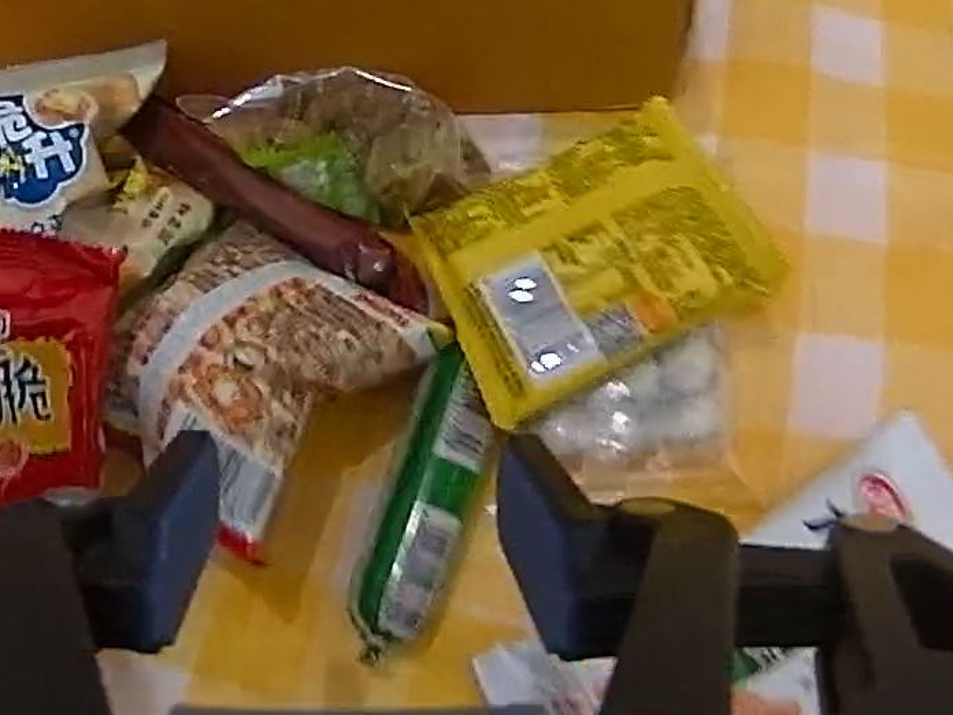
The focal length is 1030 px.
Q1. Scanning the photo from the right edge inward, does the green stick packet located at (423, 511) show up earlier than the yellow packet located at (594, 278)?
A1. no

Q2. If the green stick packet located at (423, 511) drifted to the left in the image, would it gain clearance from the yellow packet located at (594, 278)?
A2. yes

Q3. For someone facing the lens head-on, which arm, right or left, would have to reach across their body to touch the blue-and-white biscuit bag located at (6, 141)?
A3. left

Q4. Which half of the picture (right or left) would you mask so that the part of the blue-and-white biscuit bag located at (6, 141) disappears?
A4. left

